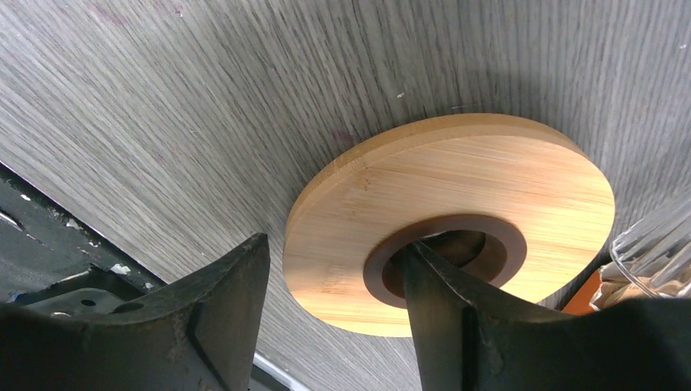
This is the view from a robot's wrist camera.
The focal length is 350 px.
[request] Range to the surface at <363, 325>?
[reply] 16.4cm
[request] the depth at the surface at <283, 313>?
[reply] 20.4cm
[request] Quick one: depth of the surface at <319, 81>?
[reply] 10.6cm
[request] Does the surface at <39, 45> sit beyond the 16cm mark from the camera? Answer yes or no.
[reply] No
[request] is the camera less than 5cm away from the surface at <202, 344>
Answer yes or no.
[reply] No
